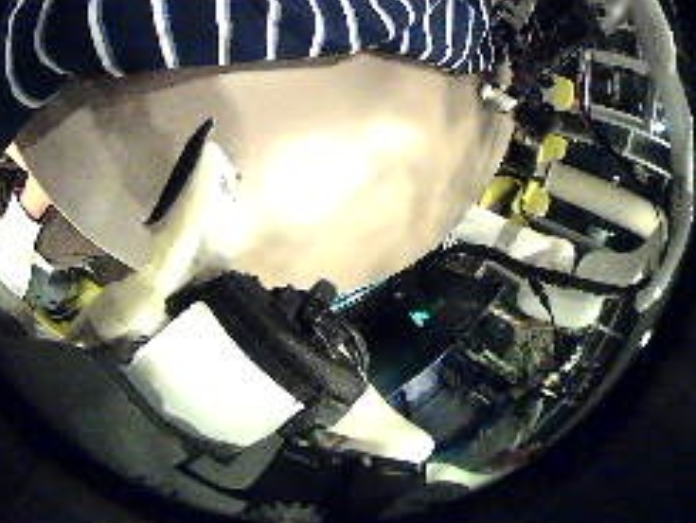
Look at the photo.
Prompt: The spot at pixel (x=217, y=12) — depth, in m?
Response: 0.042 meters

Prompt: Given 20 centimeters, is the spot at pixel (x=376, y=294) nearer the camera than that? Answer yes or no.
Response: no

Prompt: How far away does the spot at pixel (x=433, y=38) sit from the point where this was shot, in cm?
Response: 11.3 centimeters

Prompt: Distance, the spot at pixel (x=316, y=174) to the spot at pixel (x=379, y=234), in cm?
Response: 12.7 centimeters

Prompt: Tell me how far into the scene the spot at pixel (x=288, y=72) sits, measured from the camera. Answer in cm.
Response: 9.9 centimeters

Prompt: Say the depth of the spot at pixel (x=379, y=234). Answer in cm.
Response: 27.2 centimeters

